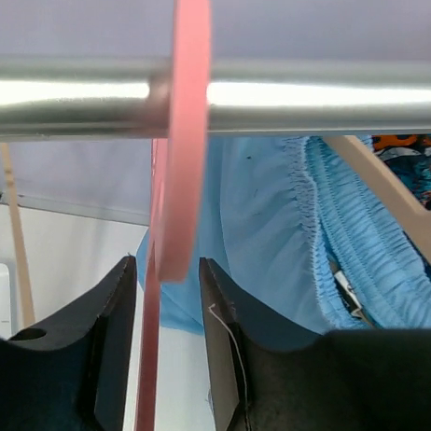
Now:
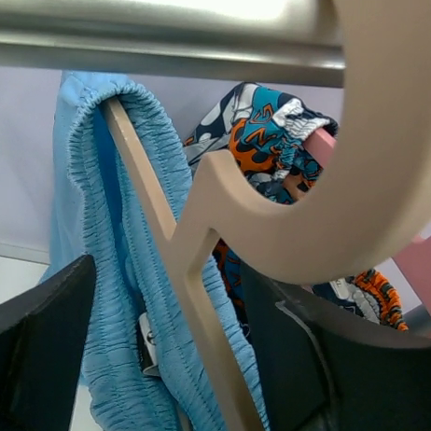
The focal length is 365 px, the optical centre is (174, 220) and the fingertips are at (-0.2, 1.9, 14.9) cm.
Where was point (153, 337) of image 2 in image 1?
[353, 288]
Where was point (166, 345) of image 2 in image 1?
[371, 293]
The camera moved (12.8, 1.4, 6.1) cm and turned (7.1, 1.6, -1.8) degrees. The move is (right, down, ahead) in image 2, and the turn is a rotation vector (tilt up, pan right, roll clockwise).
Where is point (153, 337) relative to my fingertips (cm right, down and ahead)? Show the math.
Same point in image 1: (353, 288)
Lens distortion: small
Without the rotation = (353, 288) rotated by (-7.1, -1.6, 1.8) degrees = (343, 341)
Disparity in x = 343 - 153 = 190 px
Pixels from centre = 343 - 174 = 169 px
Depth = (focal length × move right - pixels from centre × move ahead) / disparity = (365 × 12.8 - 169 × 6.1) / 190 = (4672 - 1030.9) / 190 = 3641.1 / 190 = 19.2 cm
Right of the camera = (x - centre x) × depth / focal length = (153 - 174) × 19.2 / 365 = -1.1 cm
Down from the camera = (y - centre y) × depth / focal length = (337 - 220) × 19.2 / 365 = 6.2 cm
Offset = (right, down, depth) - fingertips = (-1.1, 6.2, 19.2) - (-0.2, 1.9, 14.9) = (-0.9, 4.3, 4.3) cm
Would the fingertips close on that exact spot? no
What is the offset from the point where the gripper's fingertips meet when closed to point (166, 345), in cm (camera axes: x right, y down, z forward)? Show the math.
Same point in image 1: (371, 293)
Lens distortion: small
Without the rotation = (371, 293) rotated by (-7.1, -1.6, 1.8) degrees = (361, 346)
Disparity in x = 361 - 166 = 195 px
Pixels from centre = 361 - 174 = 187 px
Depth = (focal length × move right - pixels from centre × move ahead) / disparity = (365 × 12.8 - 187 × 6.1) / 195 = (4672 - 1140.7) / 195 = 3531.3 / 195 = 18.1 cm
Right of the camera = (x - centre x) × depth / focal length = (166 - 174) × 18.1 / 365 = -0.4 cm
Down from the camera = (y - centre y) × depth / focal length = (345 - 220) × 18.1 / 365 = 6.2 cm
Offset = (right, down, depth) - fingertips = (-0.4, 6.2, 18.1) - (-0.2, 1.9, 14.9) = (-0.2, 4.3, 3.2) cm
Would the fingertips close on that exact spot? no
